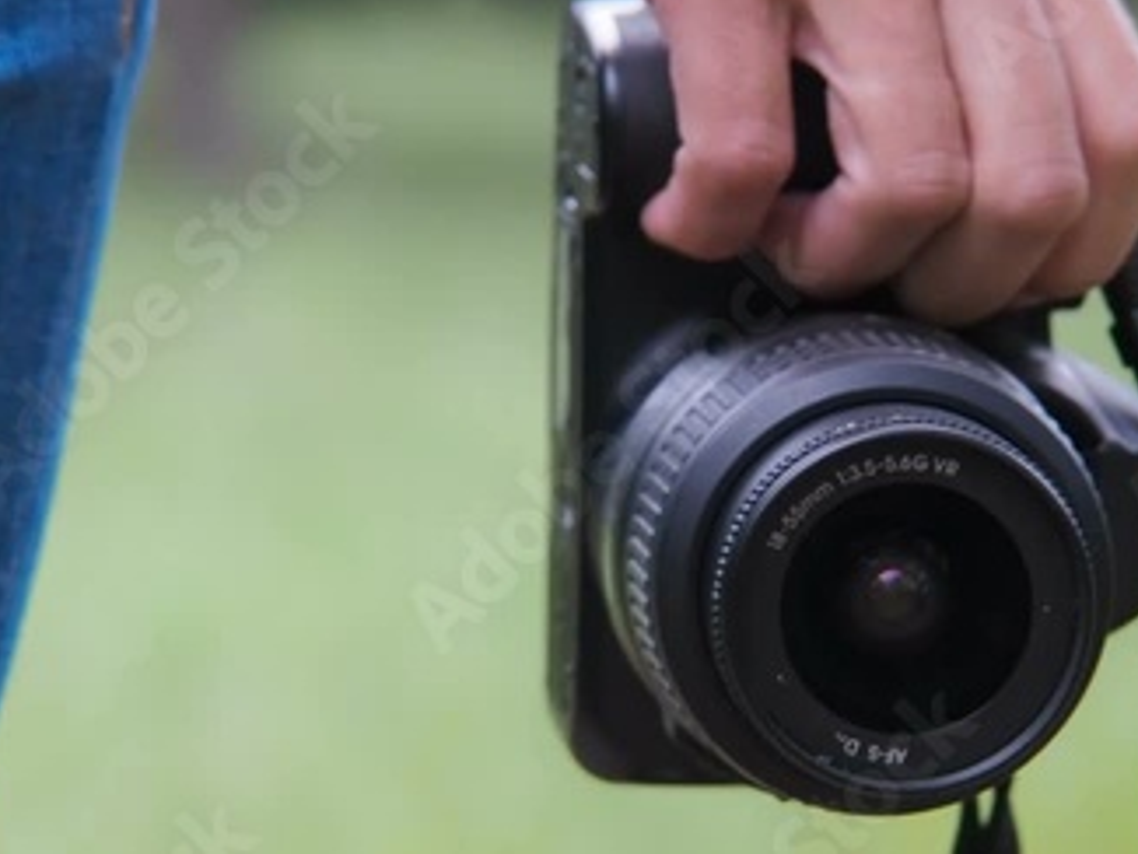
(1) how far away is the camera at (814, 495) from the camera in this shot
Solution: approx. 33.4 inches
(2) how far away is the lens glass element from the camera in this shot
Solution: approx. 34.0 inches
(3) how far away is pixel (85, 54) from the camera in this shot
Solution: approx. 29.3 inches
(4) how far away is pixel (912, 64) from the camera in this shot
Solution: approx. 31.7 inches
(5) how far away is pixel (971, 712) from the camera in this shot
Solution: approx. 33.7 inches
